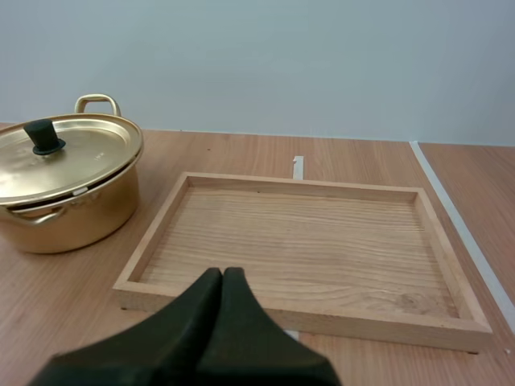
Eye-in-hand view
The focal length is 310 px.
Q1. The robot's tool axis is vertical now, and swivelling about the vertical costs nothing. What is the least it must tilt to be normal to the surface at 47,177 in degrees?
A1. 4

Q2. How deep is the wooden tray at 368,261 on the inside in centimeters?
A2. 1.6

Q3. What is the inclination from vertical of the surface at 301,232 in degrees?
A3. 90

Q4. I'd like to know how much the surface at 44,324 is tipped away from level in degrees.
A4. 0

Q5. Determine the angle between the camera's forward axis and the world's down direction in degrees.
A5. 53

